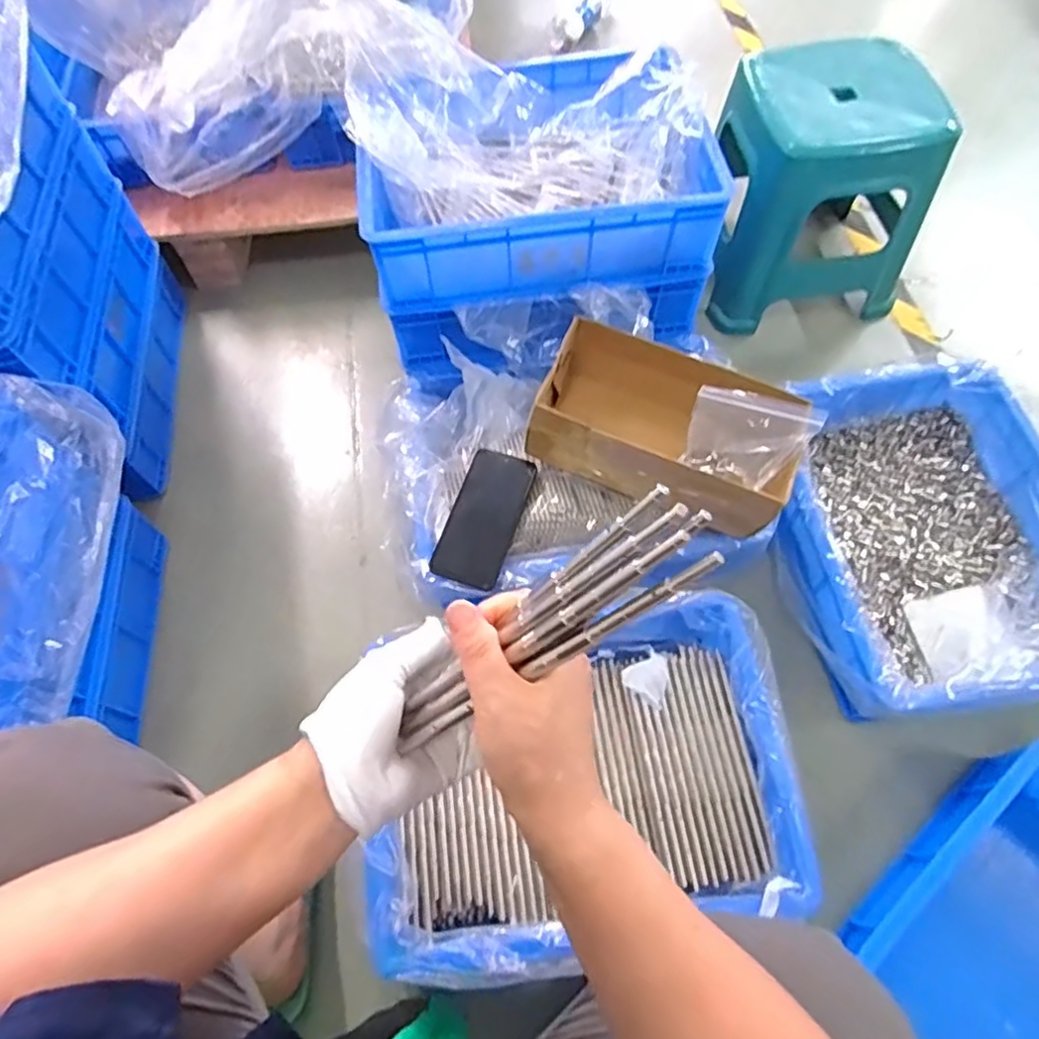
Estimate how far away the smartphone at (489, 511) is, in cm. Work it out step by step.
Edge pixels: (510, 455), (458, 584)
True size parallel to the image plane ≈ 16.2 cm
Apparent size = √((510 − 458)² + (584 − 455)²) = 139 px
Focal length ≈ 650 px
Distance from the camera = focal length × true size ÷ apparent size = 650 × 16.2 ÷ 139 = 75.8 cm
